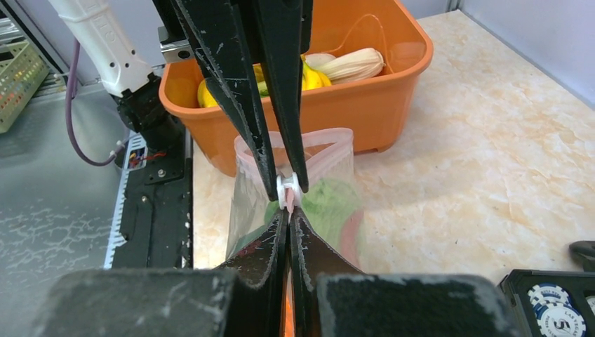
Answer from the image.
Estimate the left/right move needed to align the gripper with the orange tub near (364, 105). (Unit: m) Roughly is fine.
0.09 metres right
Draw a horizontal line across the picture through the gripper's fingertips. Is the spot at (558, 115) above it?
yes
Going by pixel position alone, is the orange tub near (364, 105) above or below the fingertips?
above
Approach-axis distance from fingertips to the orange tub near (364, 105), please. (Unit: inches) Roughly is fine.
10 inches
